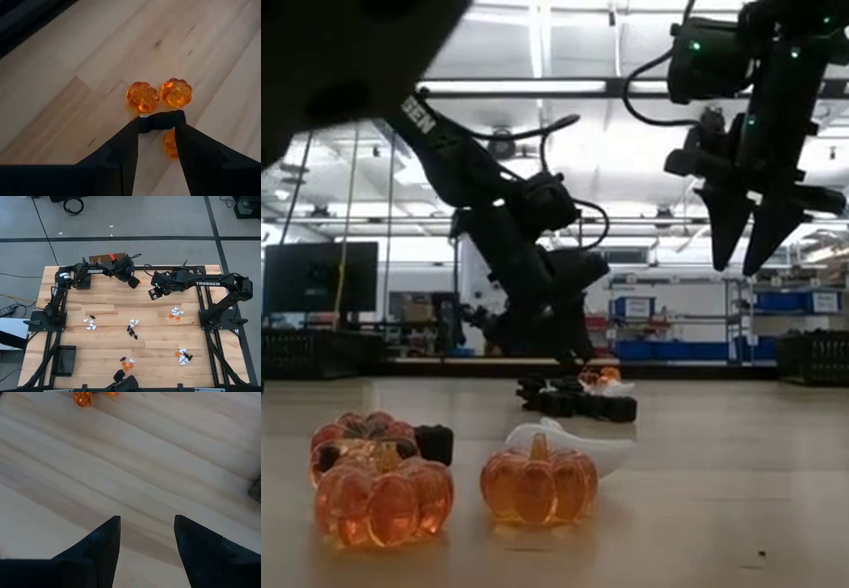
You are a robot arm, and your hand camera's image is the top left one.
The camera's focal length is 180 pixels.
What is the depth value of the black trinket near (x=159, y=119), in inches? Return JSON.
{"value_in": 4.8}
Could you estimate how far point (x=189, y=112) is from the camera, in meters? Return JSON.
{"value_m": 0.140}
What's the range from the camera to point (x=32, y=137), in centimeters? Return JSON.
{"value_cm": 11.0}
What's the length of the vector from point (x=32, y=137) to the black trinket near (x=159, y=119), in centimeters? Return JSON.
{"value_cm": 8.0}
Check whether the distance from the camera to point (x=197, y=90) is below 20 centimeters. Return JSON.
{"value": true}
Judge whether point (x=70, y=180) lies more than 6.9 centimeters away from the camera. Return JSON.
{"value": false}
